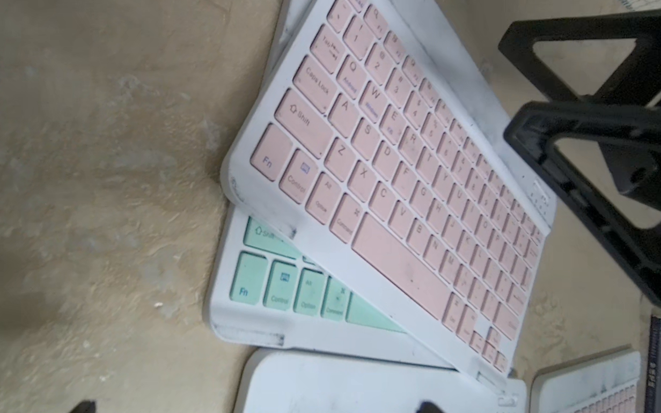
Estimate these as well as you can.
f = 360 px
How far away from the viewer does the surface at column 332, row 59 sit? Round it. 16 cm
Depth-wise, which is further back, the surface at column 54, row 266 or the surface at column 266, row 115? The surface at column 266, row 115
Please report the distance between the lens and the surface at column 244, row 312. Round it. 14 cm
